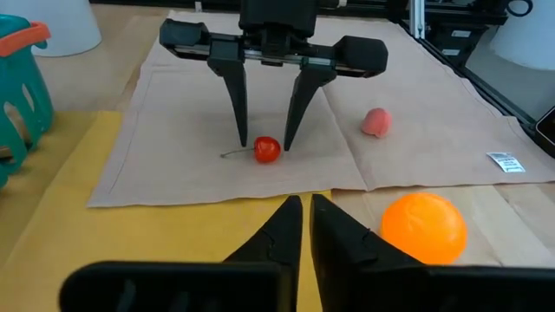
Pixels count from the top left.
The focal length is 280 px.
In this photo, which way must the orange ball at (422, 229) travel vertically to reach the tan cloth at (166, 169): up or down?
A: down
B: up
Answer: B
Relative to the tan cloth at (166, 169), is the orange ball on the left or the right in the image?
A: right
B: left
Answer: A
